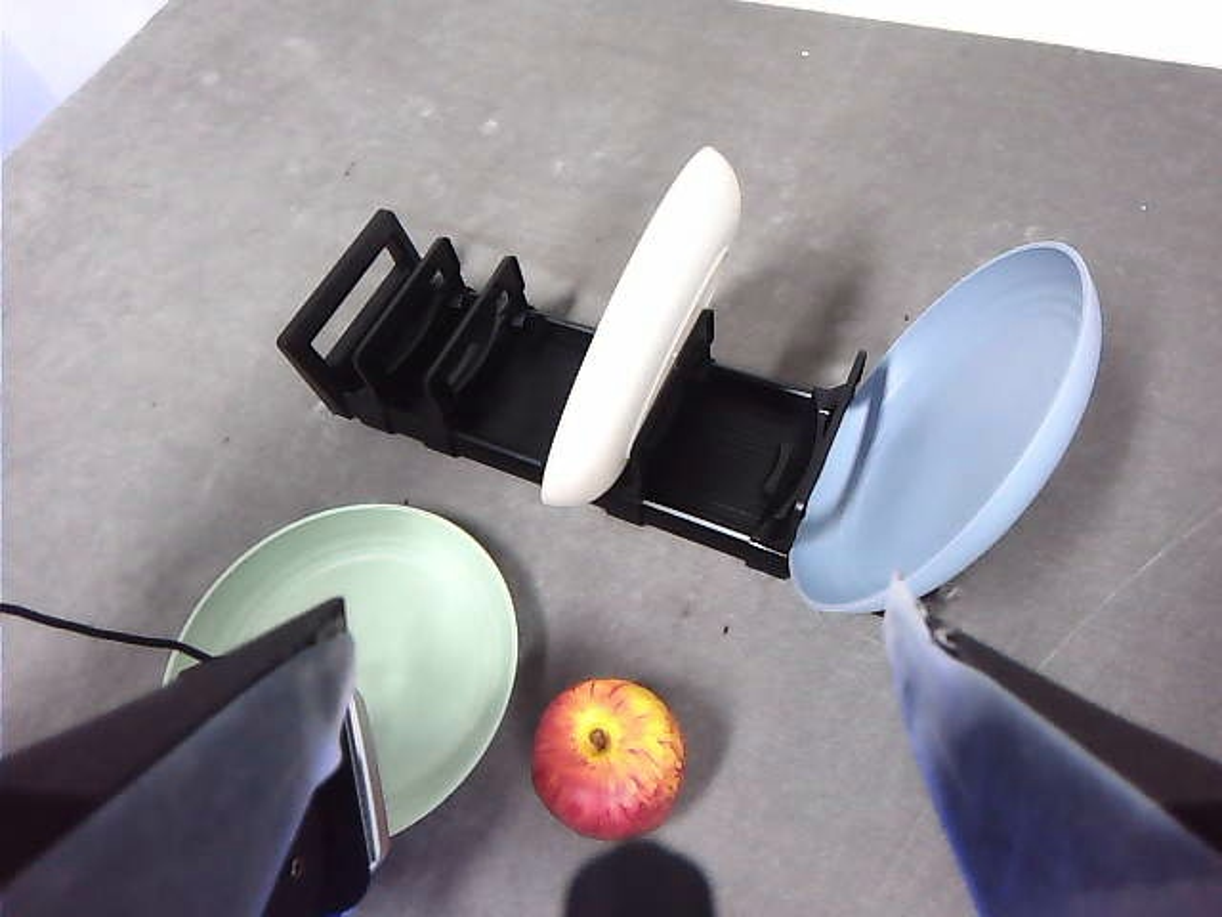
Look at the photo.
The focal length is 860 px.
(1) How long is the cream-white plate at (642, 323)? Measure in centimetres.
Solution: 18.0 centimetres.
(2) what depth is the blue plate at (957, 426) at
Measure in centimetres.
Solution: 41.8 centimetres.
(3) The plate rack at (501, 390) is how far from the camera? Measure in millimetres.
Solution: 570 millimetres.
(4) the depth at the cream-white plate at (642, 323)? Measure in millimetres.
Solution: 356 millimetres.
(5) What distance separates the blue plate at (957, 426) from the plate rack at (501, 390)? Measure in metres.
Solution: 0.288 metres.
